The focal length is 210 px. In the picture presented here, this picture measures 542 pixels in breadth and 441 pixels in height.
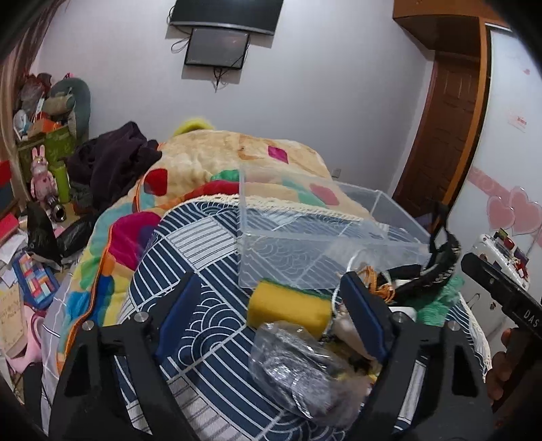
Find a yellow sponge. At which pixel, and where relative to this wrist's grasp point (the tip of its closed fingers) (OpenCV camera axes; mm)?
(289, 307), offset (14, 30, 13)

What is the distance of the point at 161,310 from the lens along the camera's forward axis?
7.1 centimetres

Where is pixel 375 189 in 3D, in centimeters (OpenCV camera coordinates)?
(119.3, -34.3, 216.1)

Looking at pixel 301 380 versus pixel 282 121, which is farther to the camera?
pixel 282 121

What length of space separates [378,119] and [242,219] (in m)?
2.049

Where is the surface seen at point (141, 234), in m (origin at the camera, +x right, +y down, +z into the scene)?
(-0.287, 0.034, 0.396)

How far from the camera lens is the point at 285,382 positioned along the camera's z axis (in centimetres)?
10.1

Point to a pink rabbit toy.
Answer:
[42, 178]

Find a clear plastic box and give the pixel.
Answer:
(325,234)

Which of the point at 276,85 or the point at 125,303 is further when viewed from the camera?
the point at 276,85

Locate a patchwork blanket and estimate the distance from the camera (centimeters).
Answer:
(216, 159), 65.2 centimeters

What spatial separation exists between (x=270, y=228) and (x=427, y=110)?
2.376 meters

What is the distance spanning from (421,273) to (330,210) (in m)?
0.240

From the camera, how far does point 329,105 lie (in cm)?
147.8

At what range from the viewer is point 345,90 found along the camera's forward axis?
1423mm

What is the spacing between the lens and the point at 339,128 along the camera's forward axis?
1.622m

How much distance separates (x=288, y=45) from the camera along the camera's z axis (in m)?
1.124

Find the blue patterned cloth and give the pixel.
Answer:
(203, 305)

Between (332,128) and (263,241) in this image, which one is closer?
(263,241)

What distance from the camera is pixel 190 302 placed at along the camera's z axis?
0.299ft

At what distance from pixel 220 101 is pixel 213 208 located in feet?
4.232

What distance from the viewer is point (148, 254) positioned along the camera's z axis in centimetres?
21.0
